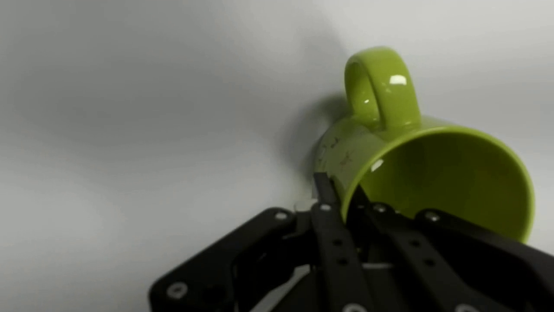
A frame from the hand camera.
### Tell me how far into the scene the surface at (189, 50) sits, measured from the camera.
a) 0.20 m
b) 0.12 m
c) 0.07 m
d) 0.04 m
a

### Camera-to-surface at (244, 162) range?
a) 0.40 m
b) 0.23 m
b

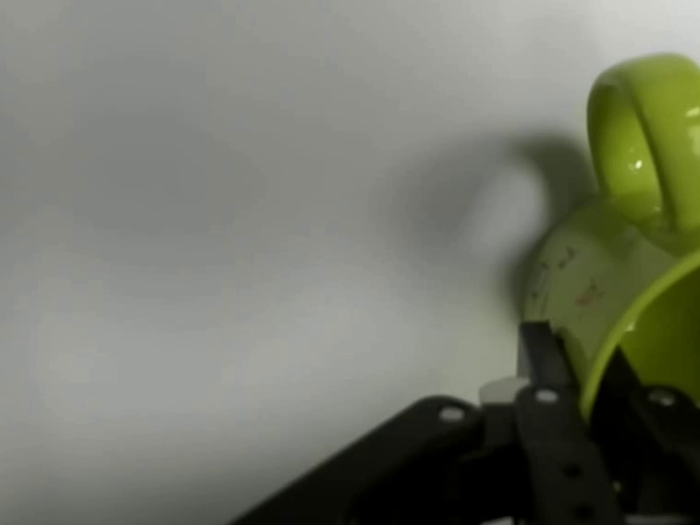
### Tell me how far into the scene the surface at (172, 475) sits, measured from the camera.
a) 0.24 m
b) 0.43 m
a

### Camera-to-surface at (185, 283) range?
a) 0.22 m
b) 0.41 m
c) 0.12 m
a

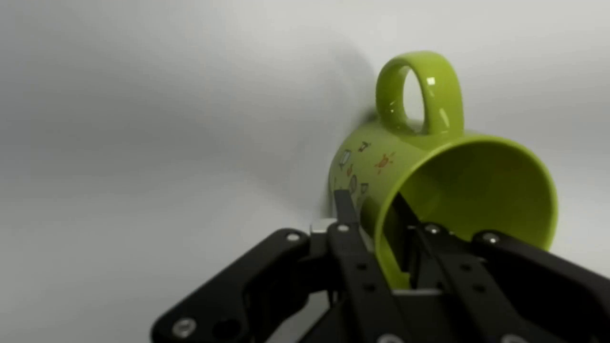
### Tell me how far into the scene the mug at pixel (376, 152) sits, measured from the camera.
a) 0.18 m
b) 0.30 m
a

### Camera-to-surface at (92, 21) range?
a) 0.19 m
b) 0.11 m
a

